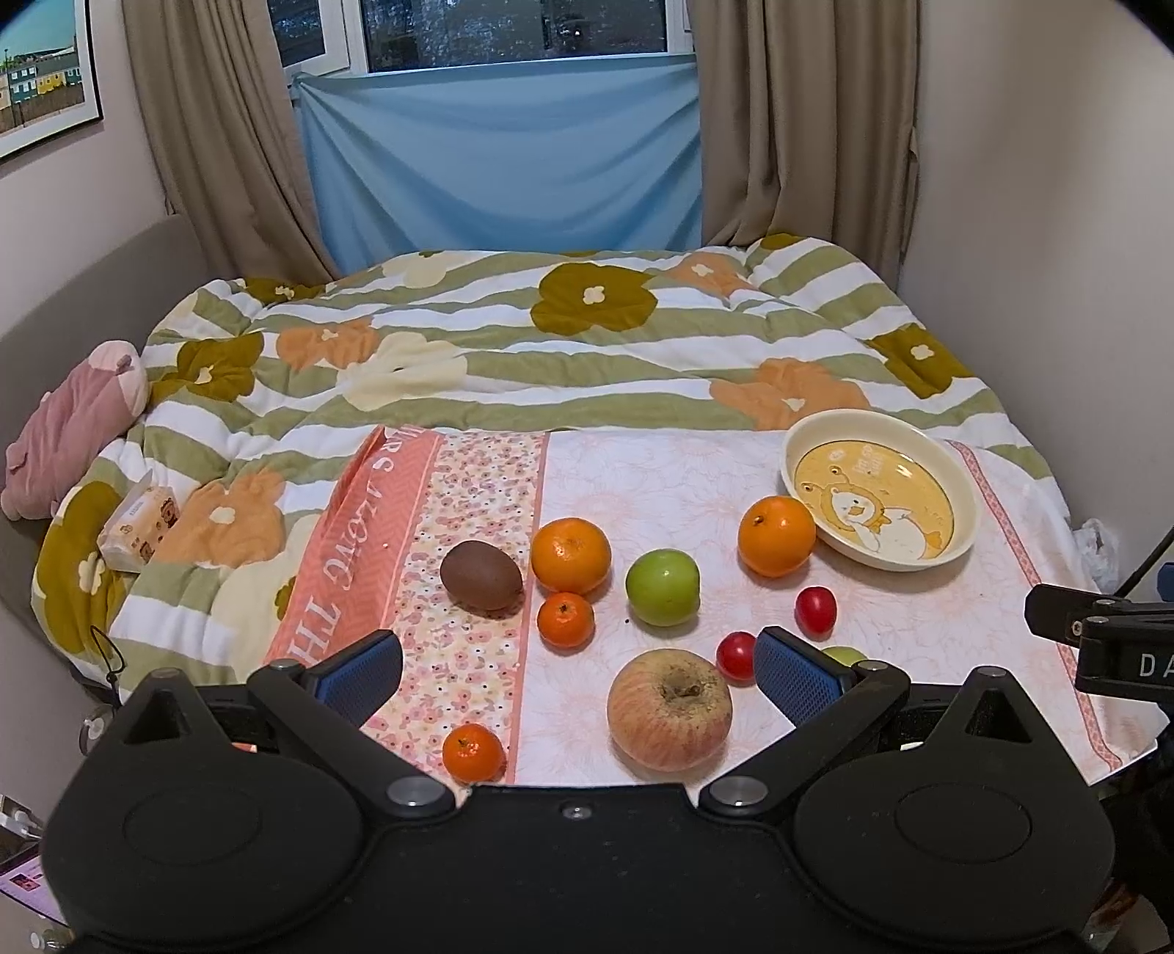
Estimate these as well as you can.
[request] Which half of the photo, right or left, would you crop off to keep the part of the cream plate @ (890, 498)?
[reply] left
[request] If the green apple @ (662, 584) were moved slightly leftward in the frame, would it get farther from the kiwi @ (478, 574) in the image?
[reply] no
[request] If the arm on the image's left takes whichever of the two is further left, which does it take, the green apple or the kiwi?
[reply] the kiwi
